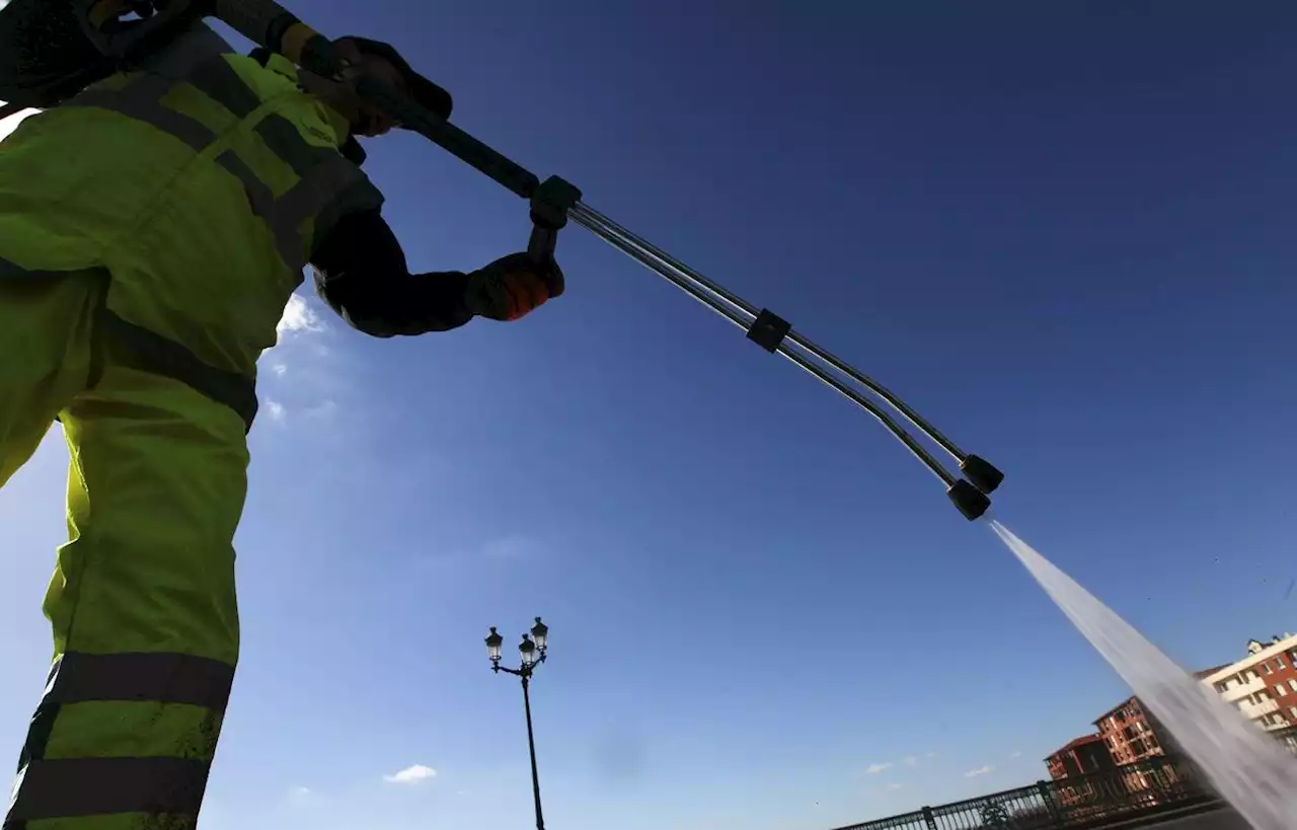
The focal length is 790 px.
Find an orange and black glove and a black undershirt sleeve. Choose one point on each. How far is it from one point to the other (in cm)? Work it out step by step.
Orange and black glove: at (513, 287), depth ≈ 105.9 cm
Black undershirt sleeve: at (384, 282), depth ≈ 98.3 cm
Difference in the image plane ≈ 14.7 cm
Depth difference = 105.9 - 98.3 = 7.6 cm
Distance = sqrt(difference in the image plane^2 + depth difference^2) = sqrt(14.7^2 + 7.6^2) = 16.5 cm
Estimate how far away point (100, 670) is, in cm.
52.9
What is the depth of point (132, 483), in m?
0.592
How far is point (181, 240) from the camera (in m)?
0.678
